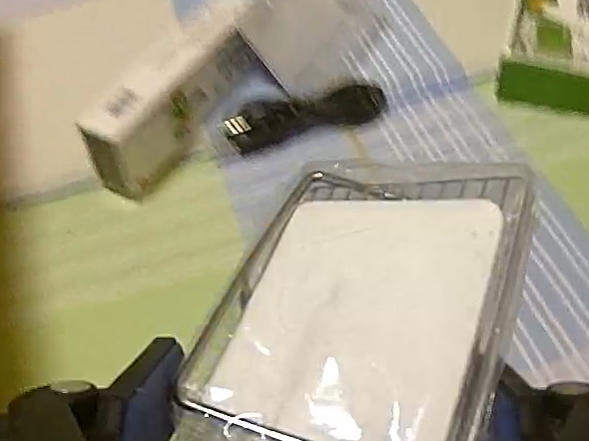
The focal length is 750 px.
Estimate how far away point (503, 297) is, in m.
0.14
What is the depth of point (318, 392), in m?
0.13
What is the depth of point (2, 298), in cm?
31.5
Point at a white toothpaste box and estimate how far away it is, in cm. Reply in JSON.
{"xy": [141, 128], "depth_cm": 34.2}
